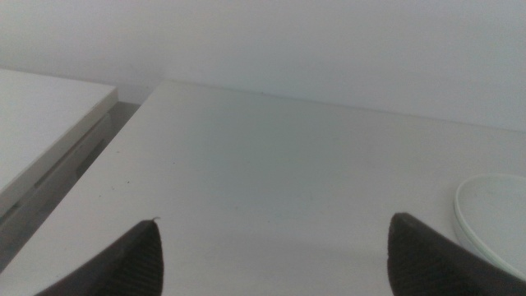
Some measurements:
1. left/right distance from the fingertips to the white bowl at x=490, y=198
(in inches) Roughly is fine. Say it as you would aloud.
Right by ten inches.
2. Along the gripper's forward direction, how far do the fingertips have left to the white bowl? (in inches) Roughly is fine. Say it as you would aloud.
Eleven inches.
